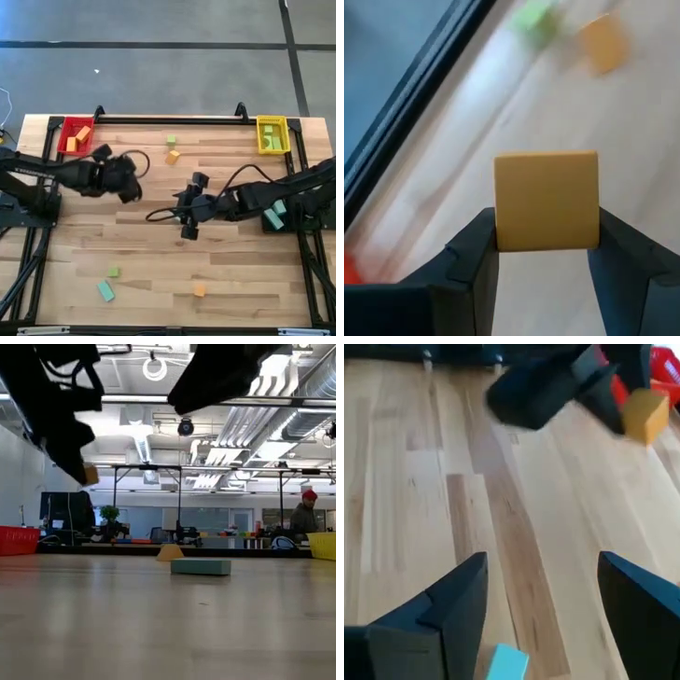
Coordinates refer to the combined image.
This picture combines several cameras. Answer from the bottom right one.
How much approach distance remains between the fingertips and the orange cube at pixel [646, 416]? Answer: 0.133 meters.
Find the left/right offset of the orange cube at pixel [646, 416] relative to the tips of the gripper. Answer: 0.082 meters right.
